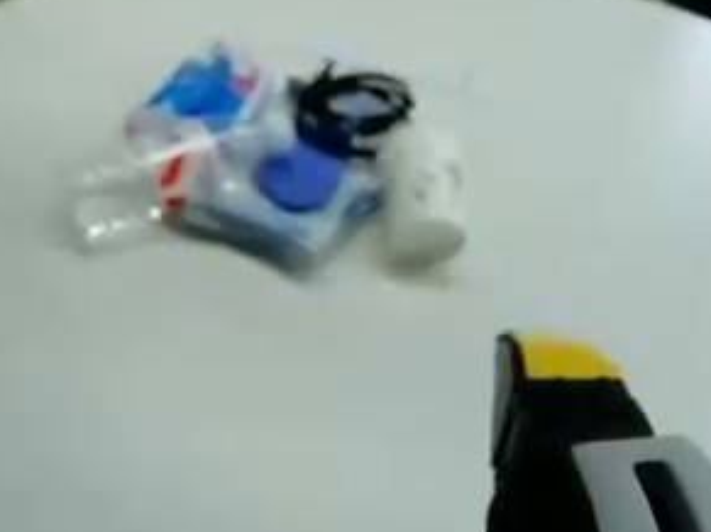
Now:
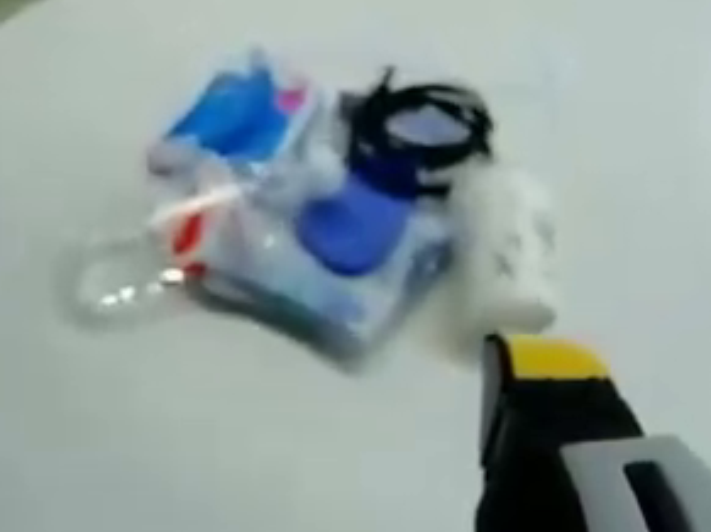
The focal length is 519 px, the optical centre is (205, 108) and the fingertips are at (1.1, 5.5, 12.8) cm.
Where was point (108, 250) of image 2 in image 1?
[95, 193]
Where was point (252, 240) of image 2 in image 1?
[220, 183]
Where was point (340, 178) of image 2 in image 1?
[291, 139]
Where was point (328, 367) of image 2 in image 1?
[284, 280]
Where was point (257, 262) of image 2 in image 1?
[224, 200]
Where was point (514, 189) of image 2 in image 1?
[429, 141]
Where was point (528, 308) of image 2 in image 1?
[440, 228]
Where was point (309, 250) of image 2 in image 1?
[265, 193]
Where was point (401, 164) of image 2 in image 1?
[340, 132]
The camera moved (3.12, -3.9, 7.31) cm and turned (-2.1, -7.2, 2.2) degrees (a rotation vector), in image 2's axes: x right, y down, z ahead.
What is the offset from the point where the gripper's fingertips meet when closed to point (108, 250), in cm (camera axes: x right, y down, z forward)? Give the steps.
Same point in image 1: (95, 193)
Lens distortion: small
With the camera's turn undone = (95, 193) rotated by (2.1, 7.2, -2.2) degrees = (165, 175)
Shift in y = 175 - 250 = -75 px
Pixels from centre = 175 - 108 = 67 px
Depth = (focal length * move down - pixels from centre * move ahead) / shift = (519 * (-3.9) - 67 * 7.31) / (-75) = (-2024.1 - 489.77) / (-75) = -2513.87 / (-75) = 33.5 cm
Right of the camera ~ -6.5 cm
Down from the camera ~ 9.5 cm
From the fingertips = (right, down, depth) - fingertips = (-6.5, 9.5, 33.5) - (1.1, 5.5, 12.8) = (-7.6, 4.0, 20.7) cm
Between the fingers? no
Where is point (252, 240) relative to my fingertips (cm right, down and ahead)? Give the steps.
Same point in image 1: (220, 183)
Lens distortion: small
With the camera's turn undone = (220, 183) rotated by (2.1, 7.2, -2.2) degrees = (288, 163)
Shift in y = 163 - 240 = -77 px
Pixels from centre = 163 - 108 = 55 px
Depth = (focal length * move down - pixels from centre * move ahead) / shift = (519 * (-3.9) - 55 * 7.31) / (-77) = (-2024.1 - 402.05) / (-77) = -2426.15 / (-77) = 31.5 cm
Right of the camera ~ 2.9 cm
Down from the camera ~ 8.2 cm
From the fingertips = (right, down, depth) - fingertips = (2.9, 8.2, 31.5) - (1.1, 5.5, 12.8) = (1.8, 2.7, 18.7) cm
Between the fingers? no
